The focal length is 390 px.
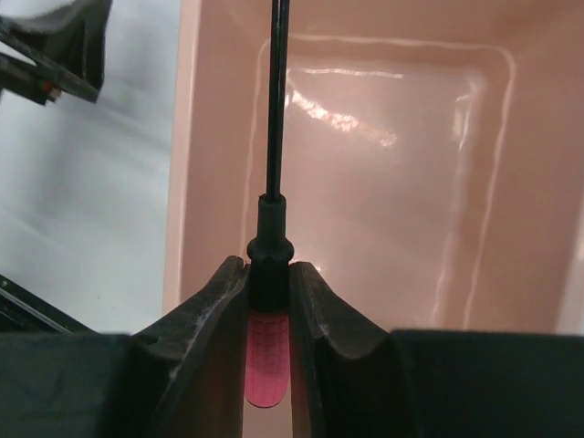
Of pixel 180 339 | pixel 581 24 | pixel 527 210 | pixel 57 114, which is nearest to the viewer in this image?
pixel 180 339

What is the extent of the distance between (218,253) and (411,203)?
6.37 inches

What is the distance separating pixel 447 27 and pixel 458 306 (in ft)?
0.67

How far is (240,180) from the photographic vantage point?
0.30 metres

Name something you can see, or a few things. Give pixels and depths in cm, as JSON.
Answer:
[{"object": "screwdriver", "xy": [267, 357], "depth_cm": 14.2}]

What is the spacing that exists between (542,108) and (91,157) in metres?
0.36

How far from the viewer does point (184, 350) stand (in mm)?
65

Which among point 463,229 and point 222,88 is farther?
point 463,229

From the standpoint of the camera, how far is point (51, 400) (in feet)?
0.10

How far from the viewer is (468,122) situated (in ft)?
1.00

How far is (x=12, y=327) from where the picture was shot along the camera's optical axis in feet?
1.32

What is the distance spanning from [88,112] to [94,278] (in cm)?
16.2

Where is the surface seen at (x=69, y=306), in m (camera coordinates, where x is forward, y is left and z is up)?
(0.398, 0.231, -0.090)

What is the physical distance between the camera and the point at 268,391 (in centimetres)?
14.7

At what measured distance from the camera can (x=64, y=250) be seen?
387 mm

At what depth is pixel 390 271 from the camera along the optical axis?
33.6cm

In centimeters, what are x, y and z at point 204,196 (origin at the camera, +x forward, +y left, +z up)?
(23.0, 5.1, 1.3)

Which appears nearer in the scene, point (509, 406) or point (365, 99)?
point (509, 406)
